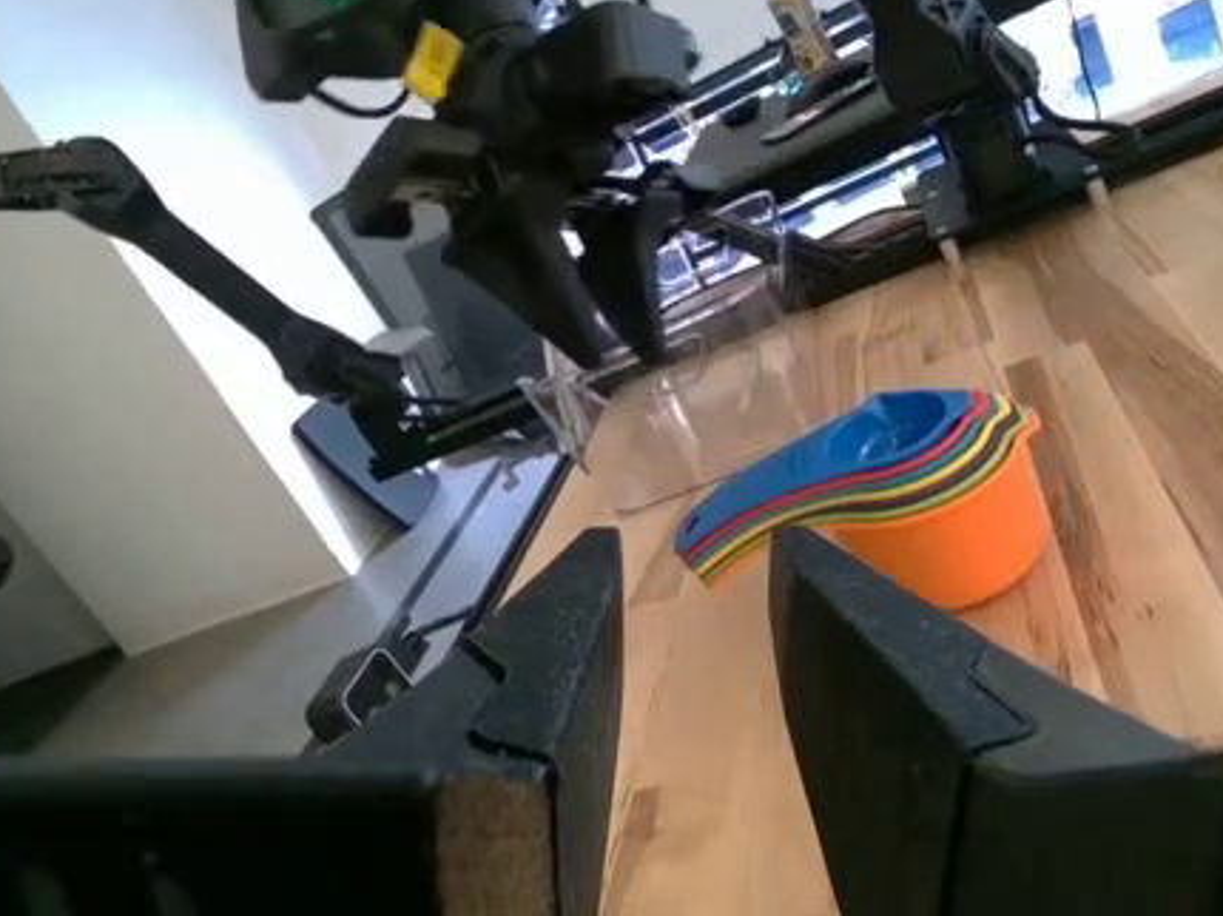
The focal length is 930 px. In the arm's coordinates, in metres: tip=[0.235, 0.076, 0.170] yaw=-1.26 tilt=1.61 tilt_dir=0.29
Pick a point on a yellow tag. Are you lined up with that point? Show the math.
Yellow tag: at (433, 66)
Where the gripper would land if it went straight down: below the picture
Error right in the picture: about -0.052 m
Error up in the picture: about 0.331 m
Picture right, in the arm's axes = (cos(yaw), sin(yaw)) = (cos(-1.26), sin(-1.26)) = (0.306, -0.952)
Picture up, in the arm's axes = (-sin(yaw), cos(yaw)) = (0.952, 0.306)
Move = error right * picture right + error up * picture up = -0.052 * (0.306, -0.952) + 0.331 * (0.952, 0.306) = (0.299, 0.151) m
Target = tip + move = (0.235, 0.076) + (0.299, 0.151) = (0.534, 0.227) m
Distance to move = sqrt(0.299^2 + 0.151^2) = 0.335 m
Lined up (within 0.02 m)? 0.335 >= 0.02, so no
